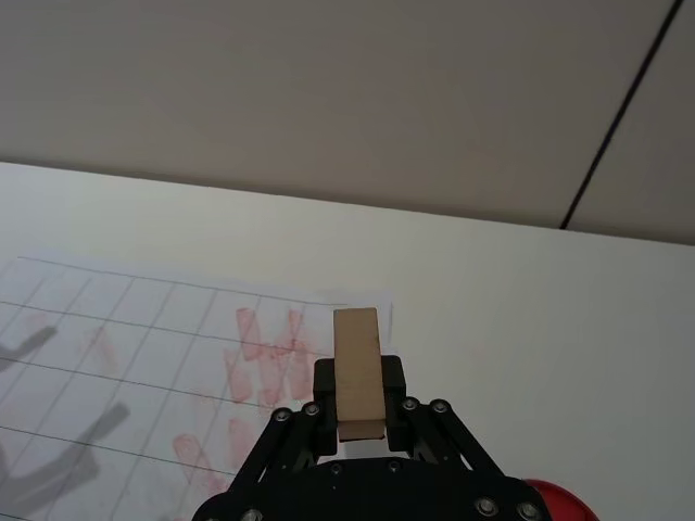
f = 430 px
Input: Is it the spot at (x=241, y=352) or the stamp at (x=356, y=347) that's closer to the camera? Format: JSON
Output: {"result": "stamp at (x=356, y=347)"}
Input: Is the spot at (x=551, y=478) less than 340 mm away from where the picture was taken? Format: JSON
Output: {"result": true}
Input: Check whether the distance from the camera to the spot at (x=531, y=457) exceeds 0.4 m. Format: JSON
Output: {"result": false}
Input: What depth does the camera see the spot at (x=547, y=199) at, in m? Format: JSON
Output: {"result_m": 0.344}
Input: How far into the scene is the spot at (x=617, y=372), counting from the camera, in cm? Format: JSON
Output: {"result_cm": 27.3}
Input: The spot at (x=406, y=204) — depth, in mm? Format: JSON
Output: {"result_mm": 378}
